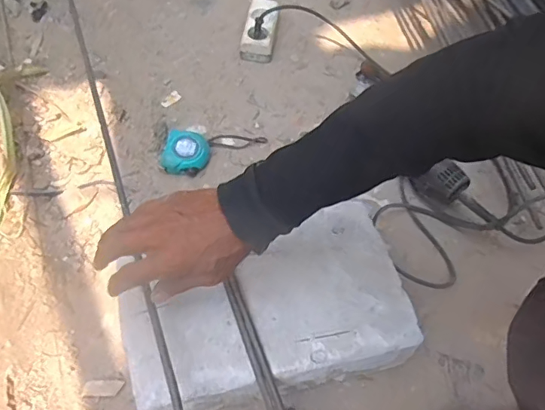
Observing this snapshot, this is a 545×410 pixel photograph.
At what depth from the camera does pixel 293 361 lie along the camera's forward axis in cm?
51.7

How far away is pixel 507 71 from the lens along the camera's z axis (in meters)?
0.296

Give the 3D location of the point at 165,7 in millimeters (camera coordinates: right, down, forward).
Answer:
(-224, -412, 1012)

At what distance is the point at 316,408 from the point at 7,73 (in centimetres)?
73.8

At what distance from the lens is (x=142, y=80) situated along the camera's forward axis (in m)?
0.877

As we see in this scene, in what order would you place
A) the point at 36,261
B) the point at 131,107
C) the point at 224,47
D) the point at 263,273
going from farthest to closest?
the point at 224,47, the point at 131,107, the point at 36,261, the point at 263,273

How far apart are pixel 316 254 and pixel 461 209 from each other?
0.272m

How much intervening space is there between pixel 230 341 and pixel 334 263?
0.154 metres

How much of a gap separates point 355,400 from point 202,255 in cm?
30.8

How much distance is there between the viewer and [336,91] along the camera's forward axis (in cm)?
87.6

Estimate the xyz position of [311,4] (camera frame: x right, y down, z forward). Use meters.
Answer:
(0.082, -0.421, 1.020)

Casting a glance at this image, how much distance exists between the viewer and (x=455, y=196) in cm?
70.8

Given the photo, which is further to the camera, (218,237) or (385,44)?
(385,44)

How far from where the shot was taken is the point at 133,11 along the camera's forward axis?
0.992 m

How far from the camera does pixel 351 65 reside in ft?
2.962

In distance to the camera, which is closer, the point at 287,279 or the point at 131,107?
the point at 287,279

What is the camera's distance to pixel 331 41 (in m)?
0.947

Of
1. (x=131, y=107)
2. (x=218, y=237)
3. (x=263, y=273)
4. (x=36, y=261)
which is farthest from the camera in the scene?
(x=131, y=107)

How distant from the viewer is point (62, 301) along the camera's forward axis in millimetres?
642

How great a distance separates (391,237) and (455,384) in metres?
0.213

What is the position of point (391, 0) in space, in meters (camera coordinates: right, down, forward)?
(0.253, -0.433, 1.028)

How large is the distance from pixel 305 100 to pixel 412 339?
480 millimetres

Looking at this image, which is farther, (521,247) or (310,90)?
(310,90)
